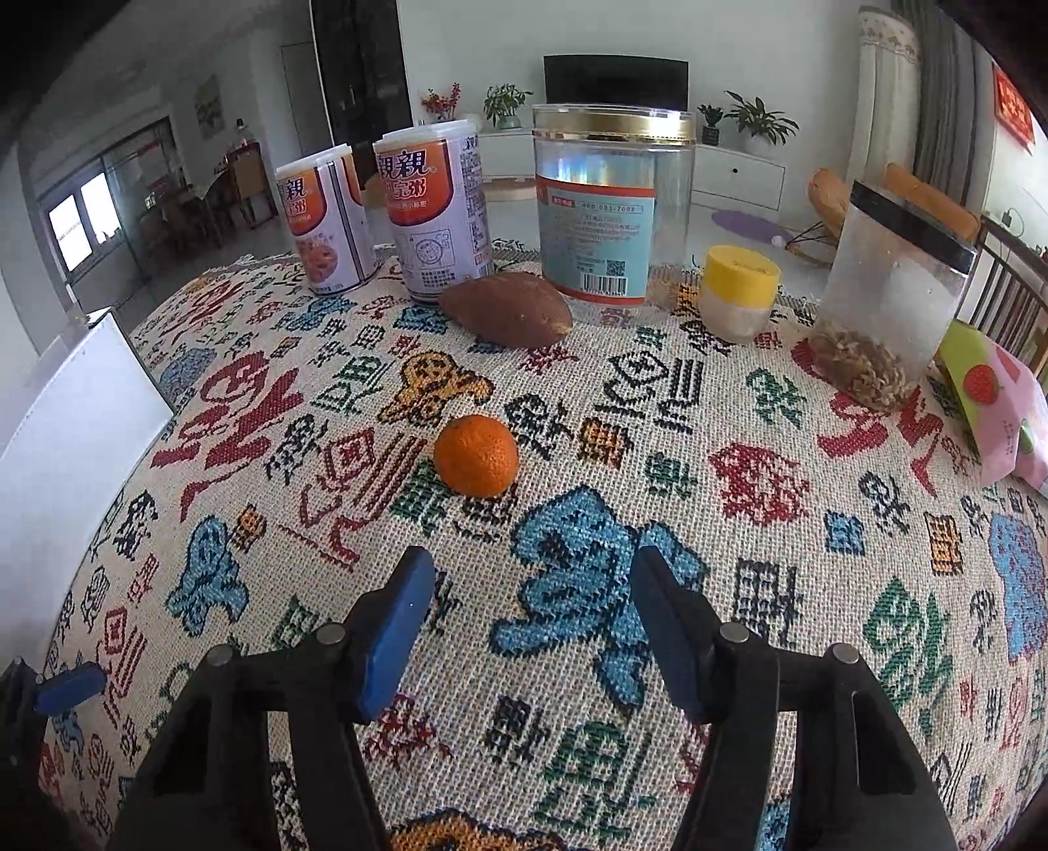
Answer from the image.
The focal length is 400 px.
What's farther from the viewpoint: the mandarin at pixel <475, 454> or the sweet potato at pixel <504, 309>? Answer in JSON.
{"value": "sweet potato"}

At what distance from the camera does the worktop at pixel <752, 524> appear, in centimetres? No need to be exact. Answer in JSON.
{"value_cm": 14}

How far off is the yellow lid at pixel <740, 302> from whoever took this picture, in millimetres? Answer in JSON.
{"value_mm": 189}

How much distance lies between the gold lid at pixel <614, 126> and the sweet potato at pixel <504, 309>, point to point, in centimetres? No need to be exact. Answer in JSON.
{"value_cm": 11}

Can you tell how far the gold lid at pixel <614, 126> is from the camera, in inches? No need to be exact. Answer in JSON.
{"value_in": 6}

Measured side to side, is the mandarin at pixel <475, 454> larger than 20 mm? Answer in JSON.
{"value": true}

